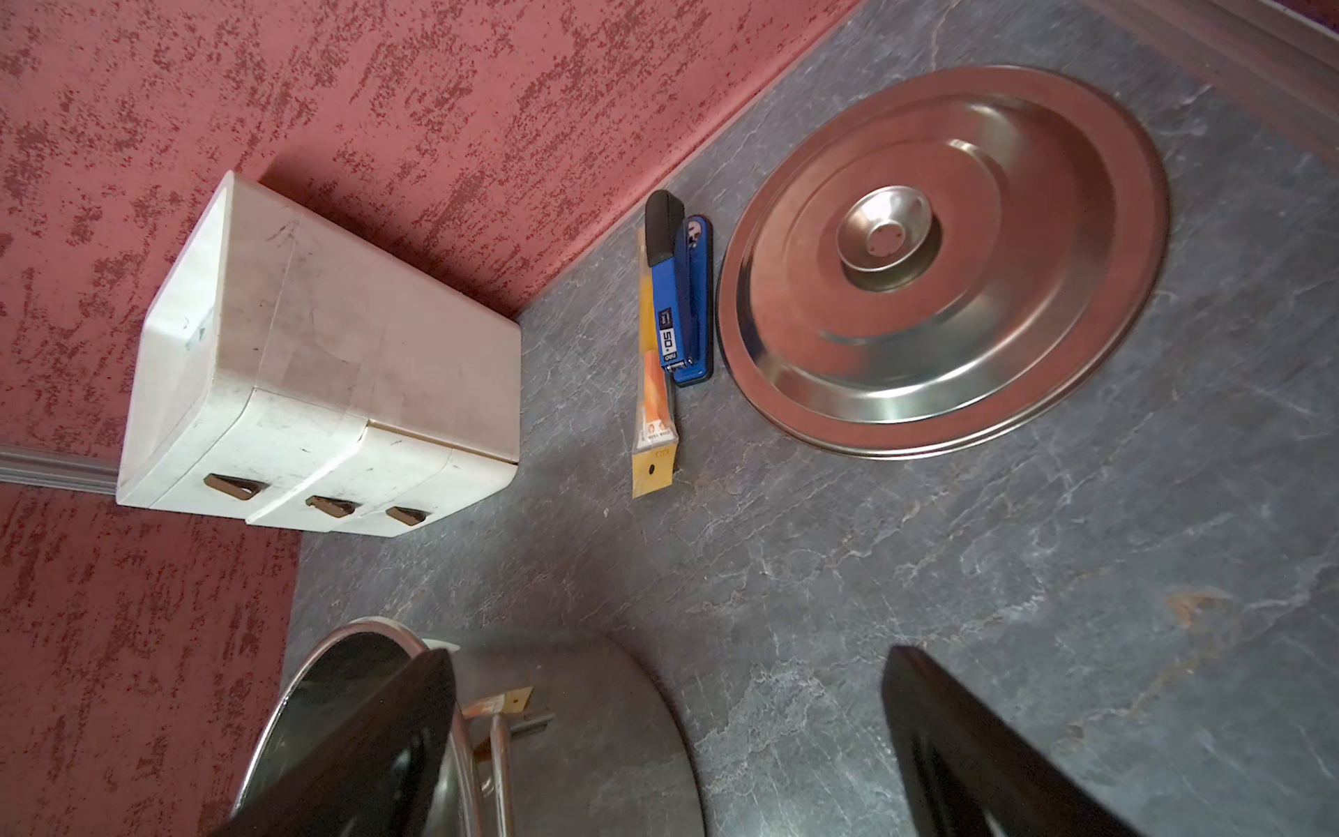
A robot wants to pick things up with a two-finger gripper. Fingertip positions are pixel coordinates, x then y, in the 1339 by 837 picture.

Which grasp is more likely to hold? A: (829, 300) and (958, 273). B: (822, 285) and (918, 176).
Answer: B

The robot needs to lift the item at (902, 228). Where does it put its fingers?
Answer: [[823, 267], [960, 212]]

